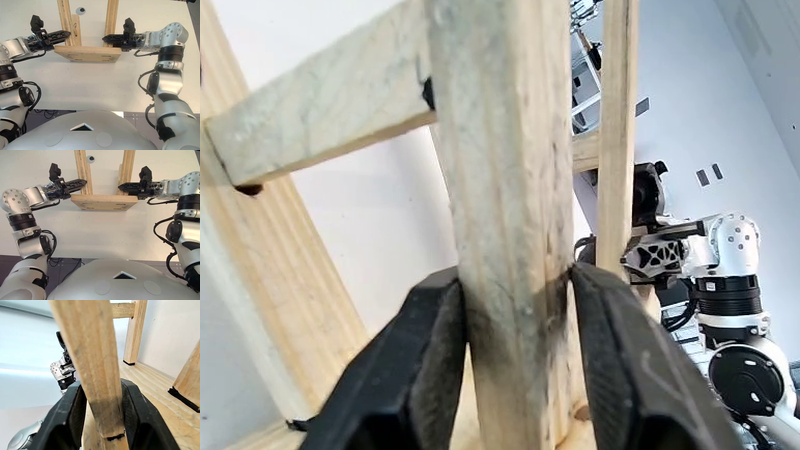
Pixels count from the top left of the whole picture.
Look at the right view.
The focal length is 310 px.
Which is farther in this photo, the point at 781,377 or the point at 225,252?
the point at 781,377

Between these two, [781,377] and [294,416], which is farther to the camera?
[781,377]

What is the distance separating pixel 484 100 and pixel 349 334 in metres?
0.12

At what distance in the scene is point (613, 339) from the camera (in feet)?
0.20

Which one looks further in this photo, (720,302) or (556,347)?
(720,302)

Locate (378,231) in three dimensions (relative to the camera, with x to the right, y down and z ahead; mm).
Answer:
(-85, 5, 226)

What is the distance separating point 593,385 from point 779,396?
1.198 ft

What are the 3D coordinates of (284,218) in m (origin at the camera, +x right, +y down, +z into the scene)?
(-0.087, -0.002, 0.132)

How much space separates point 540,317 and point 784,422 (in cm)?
39.0

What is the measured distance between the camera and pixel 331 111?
9.6cm

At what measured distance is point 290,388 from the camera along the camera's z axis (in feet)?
0.38

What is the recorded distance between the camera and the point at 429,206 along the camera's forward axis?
28.1 centimetres

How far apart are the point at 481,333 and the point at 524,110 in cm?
5.5

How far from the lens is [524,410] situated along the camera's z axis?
83mm

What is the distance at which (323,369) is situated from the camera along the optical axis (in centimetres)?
12.4

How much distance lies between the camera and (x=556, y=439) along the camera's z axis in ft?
0.30

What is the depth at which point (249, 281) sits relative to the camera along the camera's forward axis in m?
0.12
